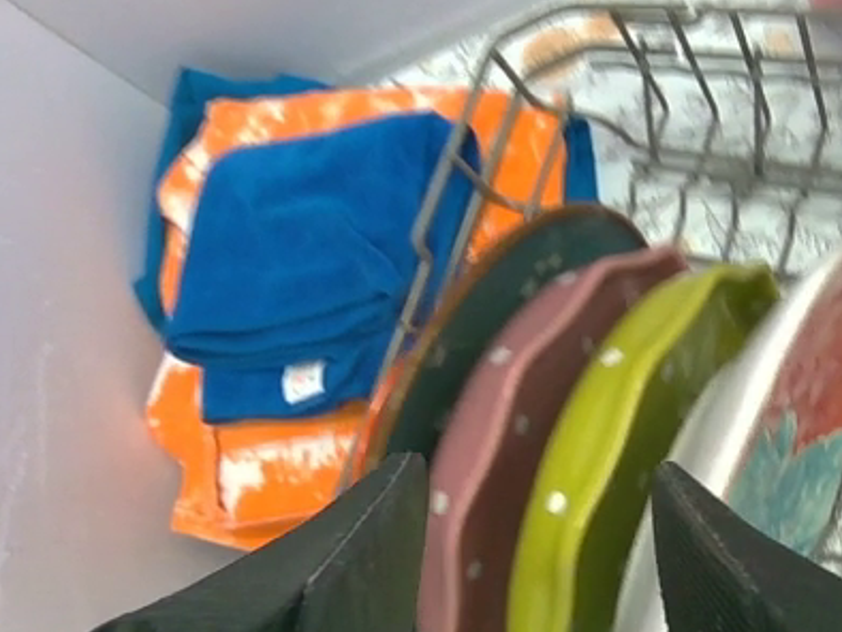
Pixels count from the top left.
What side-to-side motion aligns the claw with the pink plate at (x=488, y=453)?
14 millimeters to the left
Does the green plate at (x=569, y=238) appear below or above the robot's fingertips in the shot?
above
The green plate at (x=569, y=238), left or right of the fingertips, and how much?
10 millimeters to the right
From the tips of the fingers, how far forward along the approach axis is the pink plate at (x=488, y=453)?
54 millimeters
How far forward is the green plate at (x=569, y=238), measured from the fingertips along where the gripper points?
143 millimeters
